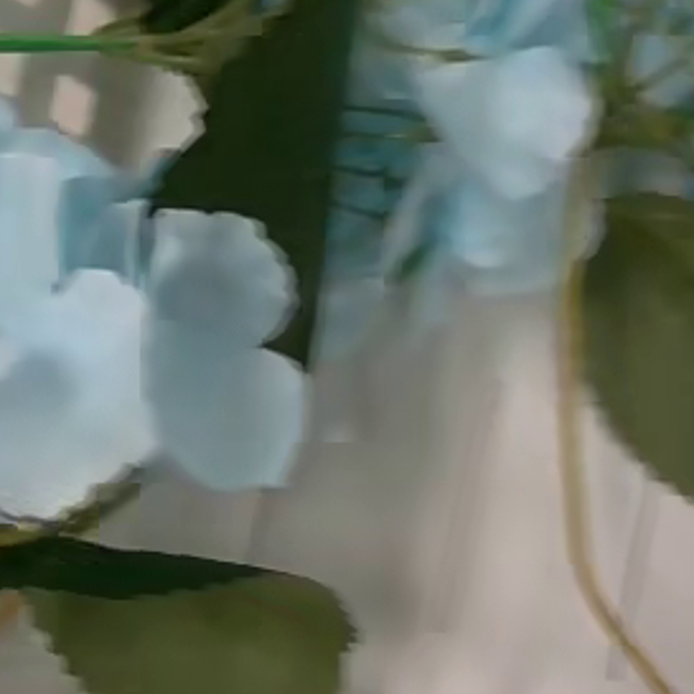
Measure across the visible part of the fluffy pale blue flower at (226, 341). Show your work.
Real size ≈ 5.2 cm
Edges: (226, 214), (226, 489)
Size in the image = 489 - 214 = 275 px
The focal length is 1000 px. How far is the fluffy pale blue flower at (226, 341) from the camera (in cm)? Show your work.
Depth = focal length · real size / size in the image = 1000 · 5.2 / 275 = 18.9 cm
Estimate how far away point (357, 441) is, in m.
0.298
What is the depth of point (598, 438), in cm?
28.6
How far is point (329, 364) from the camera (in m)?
0.301
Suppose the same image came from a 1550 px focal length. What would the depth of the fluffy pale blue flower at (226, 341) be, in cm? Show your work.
Depth = focal length · real size / size in the image = 1550 · 5.2 / 275 = 29.3 cm
